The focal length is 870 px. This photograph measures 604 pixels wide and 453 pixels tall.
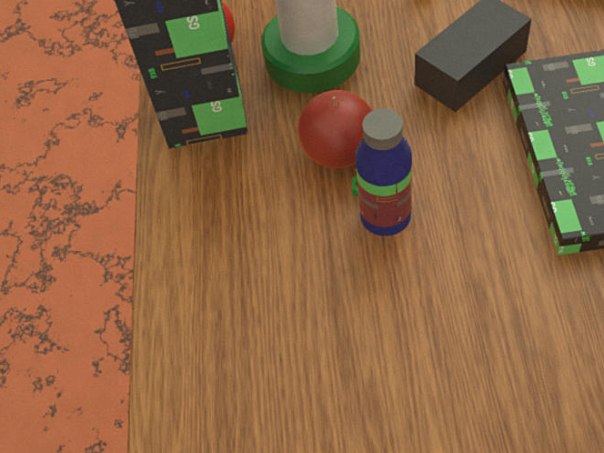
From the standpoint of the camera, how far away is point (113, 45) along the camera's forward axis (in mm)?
2177

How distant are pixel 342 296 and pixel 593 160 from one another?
24.1cm

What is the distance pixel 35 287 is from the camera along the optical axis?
5.937 ft

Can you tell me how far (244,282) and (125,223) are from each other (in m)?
1.188

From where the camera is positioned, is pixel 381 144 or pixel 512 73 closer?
pixel 381 144

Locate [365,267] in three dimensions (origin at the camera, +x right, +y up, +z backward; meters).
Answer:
(0.053, -0.035, -0.734)

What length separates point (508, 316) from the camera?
697mm

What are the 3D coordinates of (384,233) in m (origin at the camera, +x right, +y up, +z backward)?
(0.070, -0.006, -0.745)

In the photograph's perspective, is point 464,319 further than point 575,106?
No

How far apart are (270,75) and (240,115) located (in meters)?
0.074

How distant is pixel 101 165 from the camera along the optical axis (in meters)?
1.972

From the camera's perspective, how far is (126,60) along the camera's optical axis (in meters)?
2.145

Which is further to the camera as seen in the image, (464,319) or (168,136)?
(168,136)

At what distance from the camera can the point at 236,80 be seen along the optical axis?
2.534ft

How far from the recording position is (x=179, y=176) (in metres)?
0.806

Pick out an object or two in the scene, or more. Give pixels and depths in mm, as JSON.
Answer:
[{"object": "box", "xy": [600, 147], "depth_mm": 746}, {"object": "block", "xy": [471, 52], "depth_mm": 796}, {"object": "bottle", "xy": [384, 174], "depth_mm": 675}]

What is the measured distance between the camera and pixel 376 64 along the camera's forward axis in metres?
0.858

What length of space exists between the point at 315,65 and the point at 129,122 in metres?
1.289
